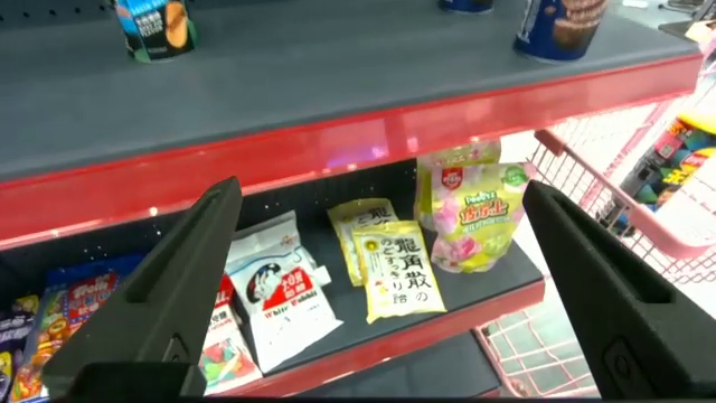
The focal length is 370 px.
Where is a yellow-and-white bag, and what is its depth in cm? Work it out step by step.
Position in the image: (397, 269)
Opposite edges: (361, 276), (429, 264)
Apparent size = √((429 − 361)² + (276 − 264)²) = 69 px
Real size ≈ 12.4 cm
Depth = focal length × real size / apparent size = 370 × 12.4 / 69 = 66.5 cm
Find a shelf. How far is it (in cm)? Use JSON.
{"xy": [336, 84], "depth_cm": 30.3}
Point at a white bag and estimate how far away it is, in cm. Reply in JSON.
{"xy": [274, 297], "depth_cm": 58.2}
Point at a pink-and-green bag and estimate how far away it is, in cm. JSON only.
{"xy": [476, 213], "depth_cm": 59.4}
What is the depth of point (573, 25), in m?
0.310
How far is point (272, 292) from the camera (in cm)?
58.6
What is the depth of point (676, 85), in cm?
36.7
